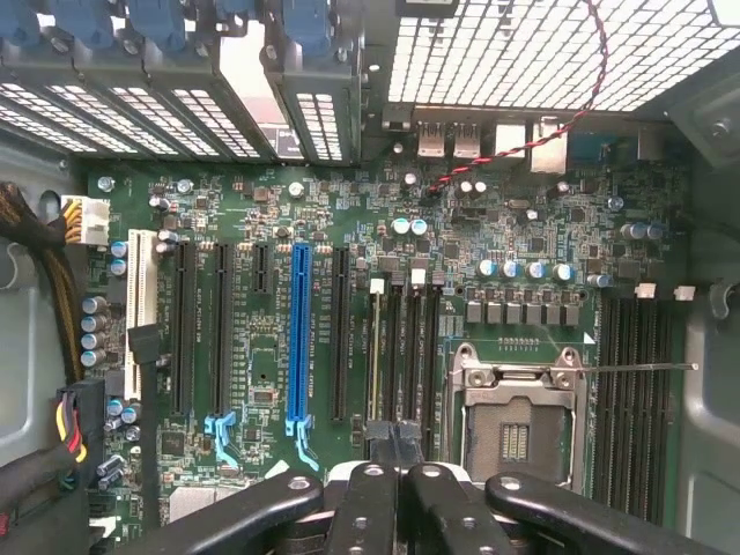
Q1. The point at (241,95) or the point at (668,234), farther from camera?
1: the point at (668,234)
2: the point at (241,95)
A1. 1

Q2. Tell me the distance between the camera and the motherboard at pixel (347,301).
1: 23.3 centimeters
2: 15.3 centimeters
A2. 1

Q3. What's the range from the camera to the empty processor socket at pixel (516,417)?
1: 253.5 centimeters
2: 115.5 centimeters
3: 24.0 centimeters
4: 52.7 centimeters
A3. 3

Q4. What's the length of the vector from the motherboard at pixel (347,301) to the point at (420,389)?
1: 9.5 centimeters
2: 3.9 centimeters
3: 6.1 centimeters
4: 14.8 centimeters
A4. 3

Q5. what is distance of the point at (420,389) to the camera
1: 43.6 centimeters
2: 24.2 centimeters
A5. 2

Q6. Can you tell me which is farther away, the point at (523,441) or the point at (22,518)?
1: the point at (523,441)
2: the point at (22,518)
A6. 1

